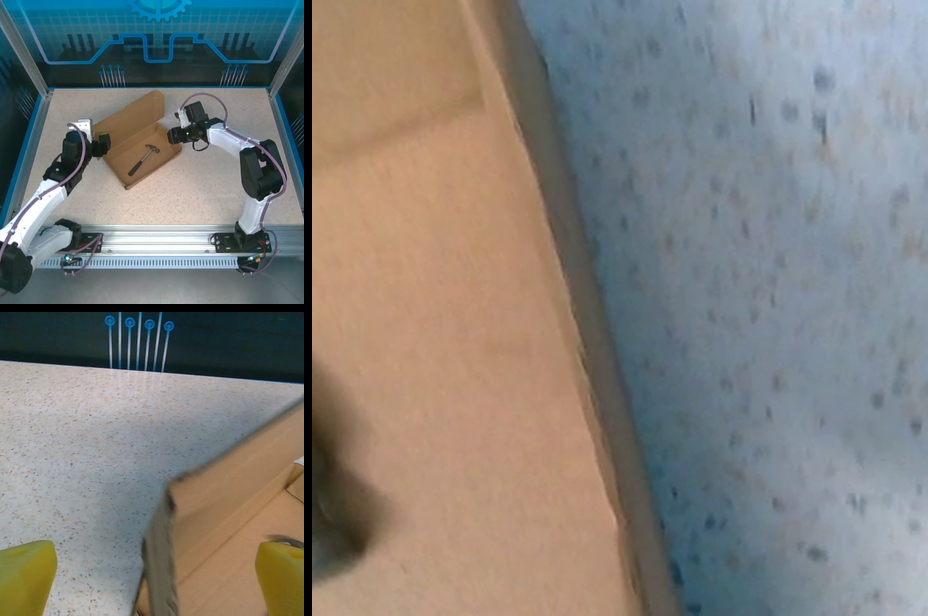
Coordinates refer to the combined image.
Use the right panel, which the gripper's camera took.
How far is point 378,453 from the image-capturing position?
186 millimetres

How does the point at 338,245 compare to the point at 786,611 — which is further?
the point at 338,245

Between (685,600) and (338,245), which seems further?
(338,245)

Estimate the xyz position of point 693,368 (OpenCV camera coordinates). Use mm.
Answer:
(15, 13, 172)

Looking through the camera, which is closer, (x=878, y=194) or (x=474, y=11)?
(x=474, y=11)

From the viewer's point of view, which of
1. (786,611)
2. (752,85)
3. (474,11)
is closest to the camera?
(474,11)

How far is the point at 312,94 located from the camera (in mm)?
181

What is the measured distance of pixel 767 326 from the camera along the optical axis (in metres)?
0.17

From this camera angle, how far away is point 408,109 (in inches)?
7.56

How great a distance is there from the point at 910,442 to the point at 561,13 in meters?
0.12

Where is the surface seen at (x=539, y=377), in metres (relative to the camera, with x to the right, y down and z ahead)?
(-0.017, 0.015, 0.180)

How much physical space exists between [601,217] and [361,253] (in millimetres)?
59

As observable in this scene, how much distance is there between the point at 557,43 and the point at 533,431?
8.9 centimetres

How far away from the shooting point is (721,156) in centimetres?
17.9

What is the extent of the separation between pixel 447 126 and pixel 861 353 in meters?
0.11

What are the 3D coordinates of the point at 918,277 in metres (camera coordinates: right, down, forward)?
(0.058, -0.006, 0.165)

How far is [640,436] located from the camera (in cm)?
17.2

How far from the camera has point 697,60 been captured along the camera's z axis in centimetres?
18.4

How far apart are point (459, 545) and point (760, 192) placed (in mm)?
99

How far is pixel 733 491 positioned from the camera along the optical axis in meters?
0.17

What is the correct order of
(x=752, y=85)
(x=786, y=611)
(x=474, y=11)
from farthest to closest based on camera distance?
1. (x=752, y=85)
2. (x=786, y=611)
3. (x=474, y=11)

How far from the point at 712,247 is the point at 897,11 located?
0.06m

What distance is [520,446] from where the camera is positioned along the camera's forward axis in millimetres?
178
